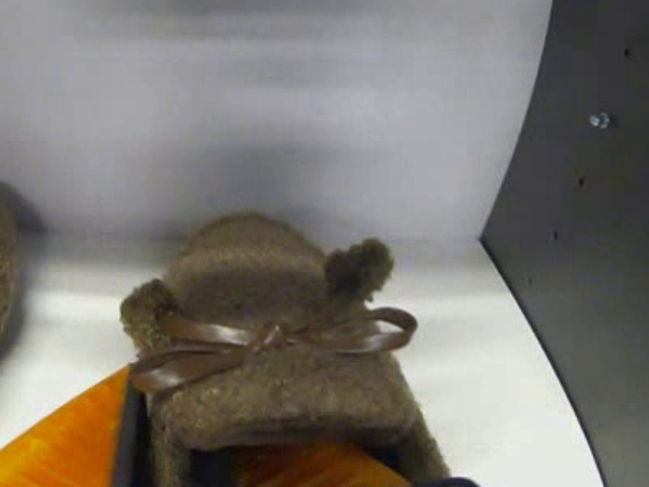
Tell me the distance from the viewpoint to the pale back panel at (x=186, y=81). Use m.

0.198 meters

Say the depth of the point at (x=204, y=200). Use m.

0.240 meters

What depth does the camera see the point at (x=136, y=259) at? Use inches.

9.6 inches

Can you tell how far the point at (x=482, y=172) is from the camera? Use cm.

25.5 centimeters

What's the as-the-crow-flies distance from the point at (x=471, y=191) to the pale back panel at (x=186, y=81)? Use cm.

15.0 centimeters

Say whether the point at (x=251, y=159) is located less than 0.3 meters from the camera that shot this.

yep

